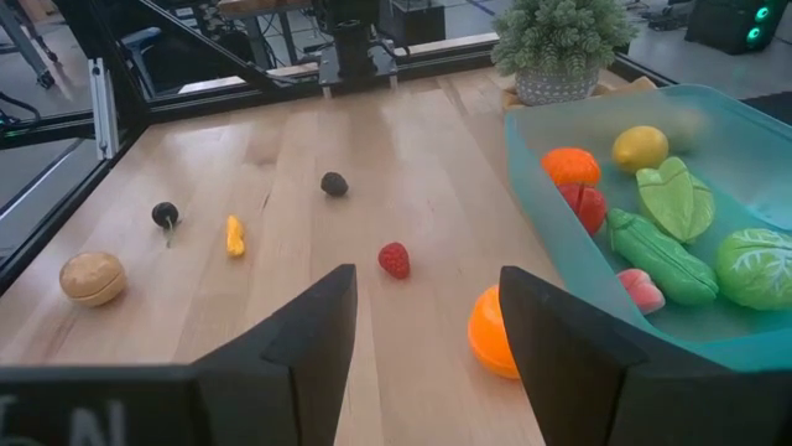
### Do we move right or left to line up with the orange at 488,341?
Right.

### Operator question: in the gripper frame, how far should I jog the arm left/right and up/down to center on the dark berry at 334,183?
0.072 m left, then 0.053 m down.

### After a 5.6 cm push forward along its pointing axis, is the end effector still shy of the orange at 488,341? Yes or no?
Yes.

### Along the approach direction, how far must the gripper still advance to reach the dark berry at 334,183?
0.293 m.

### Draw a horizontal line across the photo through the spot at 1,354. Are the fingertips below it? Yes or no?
No.

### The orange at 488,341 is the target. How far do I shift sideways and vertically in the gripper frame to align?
0.043 m right, then 0.092 m down.

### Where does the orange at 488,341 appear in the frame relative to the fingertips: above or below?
Below.

